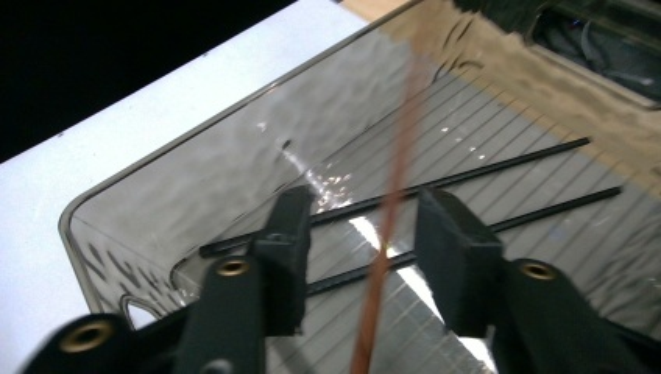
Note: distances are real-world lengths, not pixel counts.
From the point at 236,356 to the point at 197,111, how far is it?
0.778 ft

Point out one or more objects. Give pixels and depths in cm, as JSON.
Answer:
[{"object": "blurred wooden chopstick", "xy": [393, 204], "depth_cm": 19.8}]

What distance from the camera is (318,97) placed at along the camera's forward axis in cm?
17.9

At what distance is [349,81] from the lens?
18.7 cm

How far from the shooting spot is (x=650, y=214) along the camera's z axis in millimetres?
180

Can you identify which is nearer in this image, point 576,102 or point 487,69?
point 576,102

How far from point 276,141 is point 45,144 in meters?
0.193

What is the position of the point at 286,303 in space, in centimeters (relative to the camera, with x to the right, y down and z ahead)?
(-1.0, 2.5, 7.3)

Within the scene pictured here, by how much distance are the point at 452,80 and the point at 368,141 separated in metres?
0.083

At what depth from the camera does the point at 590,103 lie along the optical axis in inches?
8.08

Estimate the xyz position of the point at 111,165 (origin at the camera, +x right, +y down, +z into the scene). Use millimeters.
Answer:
(-151, -15, 233)

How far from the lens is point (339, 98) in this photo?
0.191 m

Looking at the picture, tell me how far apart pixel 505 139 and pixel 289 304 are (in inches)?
7.69

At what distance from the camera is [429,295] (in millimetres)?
170

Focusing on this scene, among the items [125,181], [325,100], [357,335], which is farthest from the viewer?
[325,100]

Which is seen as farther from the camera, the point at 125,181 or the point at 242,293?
the point at 125,181

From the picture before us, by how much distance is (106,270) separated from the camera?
126 millimetres

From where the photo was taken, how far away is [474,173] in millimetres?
202
